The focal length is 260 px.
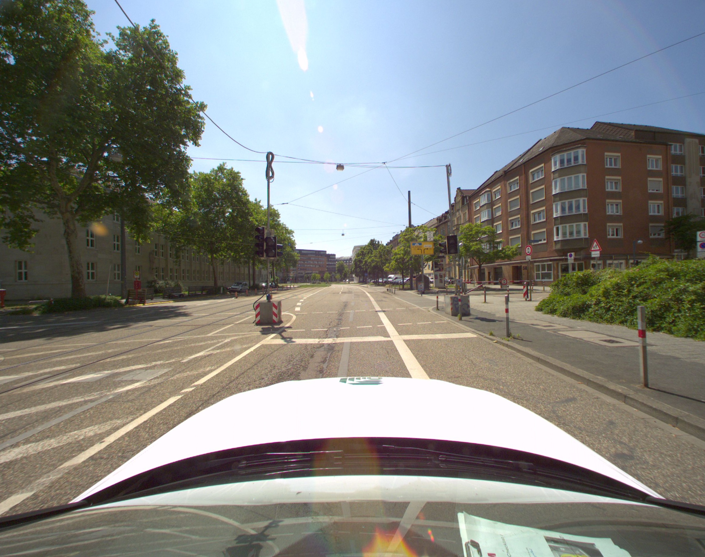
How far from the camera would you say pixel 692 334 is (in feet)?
18.3

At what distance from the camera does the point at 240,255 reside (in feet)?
144

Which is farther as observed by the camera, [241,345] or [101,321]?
[101,321]

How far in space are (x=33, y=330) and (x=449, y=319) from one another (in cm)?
1521

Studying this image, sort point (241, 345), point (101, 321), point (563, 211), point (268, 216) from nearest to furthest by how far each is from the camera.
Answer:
1. point (241, 345)
2. point (268, 216)
3. point (101, 321)
4. point (563, 211)

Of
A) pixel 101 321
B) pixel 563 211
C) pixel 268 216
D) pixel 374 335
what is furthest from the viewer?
pixel 563 211

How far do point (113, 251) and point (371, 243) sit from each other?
47.8 meters

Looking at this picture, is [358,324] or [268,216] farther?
[268,216]

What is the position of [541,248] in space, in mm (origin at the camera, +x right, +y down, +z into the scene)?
(23222, -3506, 33363)

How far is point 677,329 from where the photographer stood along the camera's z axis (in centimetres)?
582

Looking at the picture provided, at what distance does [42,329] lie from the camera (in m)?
9.84

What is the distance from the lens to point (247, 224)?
35.7 metres

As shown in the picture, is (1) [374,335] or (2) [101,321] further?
(2) [101,321]

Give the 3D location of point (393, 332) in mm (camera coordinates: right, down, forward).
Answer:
(1036, 1554, 7459)

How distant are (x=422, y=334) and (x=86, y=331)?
11099mm

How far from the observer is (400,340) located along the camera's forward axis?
647 cm

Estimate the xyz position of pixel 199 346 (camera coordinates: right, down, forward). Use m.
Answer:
(-3.79, 1.65, 6.33)

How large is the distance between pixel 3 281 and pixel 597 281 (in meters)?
45.2

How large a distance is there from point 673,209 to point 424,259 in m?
31.2

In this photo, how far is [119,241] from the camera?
32.3 meters

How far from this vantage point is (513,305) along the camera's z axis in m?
12.5

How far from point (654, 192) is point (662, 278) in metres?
36.8

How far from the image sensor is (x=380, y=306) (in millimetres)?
14309
